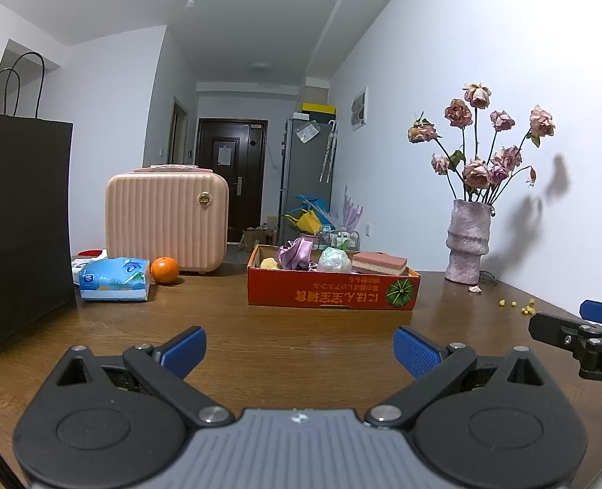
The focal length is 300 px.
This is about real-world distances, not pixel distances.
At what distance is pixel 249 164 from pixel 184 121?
1.375 meters

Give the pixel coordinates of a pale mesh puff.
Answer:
(334, 261)

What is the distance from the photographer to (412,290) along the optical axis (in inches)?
21.31

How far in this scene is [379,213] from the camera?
1.994 meters

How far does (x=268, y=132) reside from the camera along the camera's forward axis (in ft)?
15.646

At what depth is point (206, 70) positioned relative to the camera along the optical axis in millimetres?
3679

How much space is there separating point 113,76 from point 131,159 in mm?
1003

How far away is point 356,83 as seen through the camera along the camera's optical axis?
2.509 m

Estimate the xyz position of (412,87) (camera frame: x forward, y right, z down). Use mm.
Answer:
(1469, 653, -927)

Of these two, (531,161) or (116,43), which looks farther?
(116,43)

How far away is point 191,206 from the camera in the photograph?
63.2 cm

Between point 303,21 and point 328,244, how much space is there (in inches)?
89.13

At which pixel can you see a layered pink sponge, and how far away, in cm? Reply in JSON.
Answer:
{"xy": [379, 263], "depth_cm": 56.0}

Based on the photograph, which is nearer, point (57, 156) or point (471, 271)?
point (57, 156)

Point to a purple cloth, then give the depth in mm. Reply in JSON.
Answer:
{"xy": [297, 254], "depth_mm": 558}

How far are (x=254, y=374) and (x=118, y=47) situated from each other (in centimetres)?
352.1

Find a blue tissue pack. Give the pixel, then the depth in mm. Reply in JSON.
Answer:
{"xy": [115, 284], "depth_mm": 446}

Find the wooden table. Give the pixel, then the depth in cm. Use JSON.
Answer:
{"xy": [262, 331], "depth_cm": 42.7}

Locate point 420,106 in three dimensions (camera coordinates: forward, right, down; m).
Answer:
(1.401, 0.655, -0.763)

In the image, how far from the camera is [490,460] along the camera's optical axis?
0.116ft

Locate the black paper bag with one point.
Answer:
(27, 228)

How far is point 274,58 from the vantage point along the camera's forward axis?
3.328 m

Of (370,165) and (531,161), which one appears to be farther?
(370,165)
